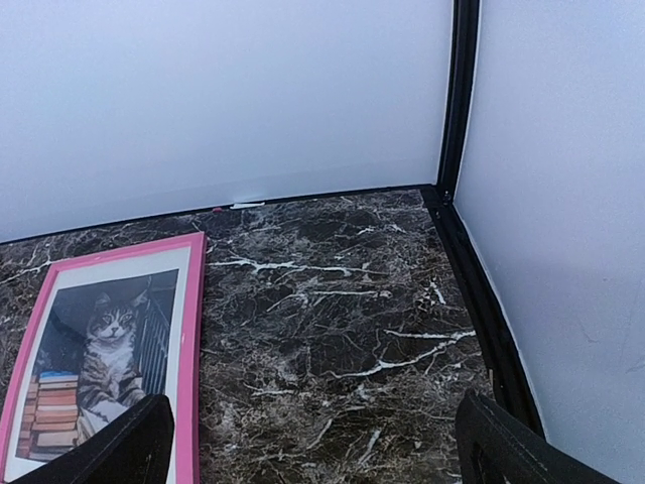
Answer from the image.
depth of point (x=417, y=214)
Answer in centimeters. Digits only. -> 55.2
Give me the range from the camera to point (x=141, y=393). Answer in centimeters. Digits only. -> 36.5
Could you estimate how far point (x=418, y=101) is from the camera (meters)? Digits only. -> 0.518
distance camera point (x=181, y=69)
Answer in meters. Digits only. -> 0.455
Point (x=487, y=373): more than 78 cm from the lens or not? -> nope
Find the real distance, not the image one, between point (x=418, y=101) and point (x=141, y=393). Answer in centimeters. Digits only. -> 59.1
